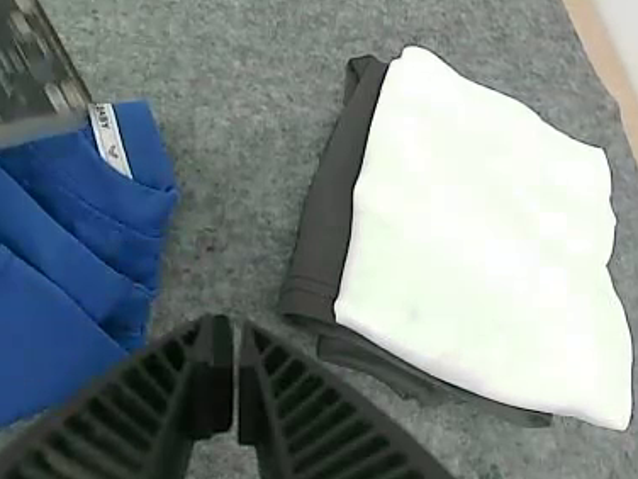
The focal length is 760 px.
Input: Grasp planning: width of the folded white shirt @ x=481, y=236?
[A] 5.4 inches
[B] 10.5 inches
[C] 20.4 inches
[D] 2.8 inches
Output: [A] 5.4 inches
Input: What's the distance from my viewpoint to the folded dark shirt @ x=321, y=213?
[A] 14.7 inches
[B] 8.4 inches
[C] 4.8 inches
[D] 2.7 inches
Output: [A] 14.7 inches
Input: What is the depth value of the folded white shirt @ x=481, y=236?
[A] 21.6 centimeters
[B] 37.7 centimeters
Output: [B] 37.7 centimeters
